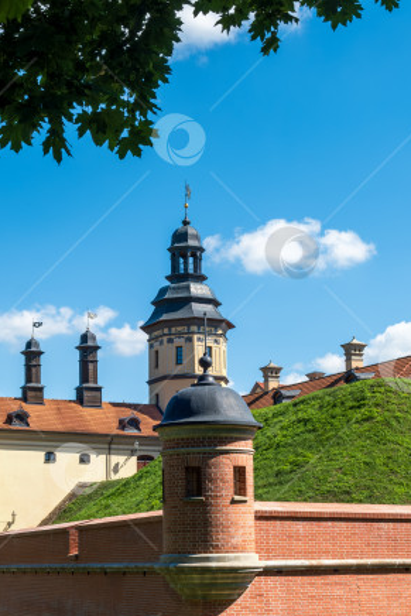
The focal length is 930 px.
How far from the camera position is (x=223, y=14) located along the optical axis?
8.25 metres

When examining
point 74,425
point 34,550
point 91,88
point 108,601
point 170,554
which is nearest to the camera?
point 91,88

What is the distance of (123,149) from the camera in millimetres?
7164

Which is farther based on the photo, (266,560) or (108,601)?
(108,601)

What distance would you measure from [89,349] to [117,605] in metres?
40.7

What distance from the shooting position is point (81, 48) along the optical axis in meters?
7.20

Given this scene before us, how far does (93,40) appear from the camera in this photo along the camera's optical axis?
7241mm

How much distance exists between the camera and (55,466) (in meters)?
50.3

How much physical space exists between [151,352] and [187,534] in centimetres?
4591

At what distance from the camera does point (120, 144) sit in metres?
7.18

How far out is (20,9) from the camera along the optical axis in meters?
2.77

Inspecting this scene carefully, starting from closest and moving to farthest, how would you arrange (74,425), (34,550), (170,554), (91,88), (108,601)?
(91,88)
(170,554)
(108,601)
(34,550)
(74,425)

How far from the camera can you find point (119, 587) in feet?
55.6

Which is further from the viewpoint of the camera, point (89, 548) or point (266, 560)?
point (89, 548)

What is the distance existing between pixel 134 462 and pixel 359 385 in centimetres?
2462

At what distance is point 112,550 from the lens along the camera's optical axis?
17.4 meters

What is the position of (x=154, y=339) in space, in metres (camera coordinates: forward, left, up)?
(59.72, 3.26, -2.04)

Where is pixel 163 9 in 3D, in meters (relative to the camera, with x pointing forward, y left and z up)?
(7.18, 0.32, 2.23)

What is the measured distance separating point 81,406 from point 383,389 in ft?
92.2

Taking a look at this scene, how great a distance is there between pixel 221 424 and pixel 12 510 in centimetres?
3652

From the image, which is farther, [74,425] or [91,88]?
[74,425]

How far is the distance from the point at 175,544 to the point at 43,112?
9.31 metres

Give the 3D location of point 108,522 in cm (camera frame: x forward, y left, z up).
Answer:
(1760, 186, -410)
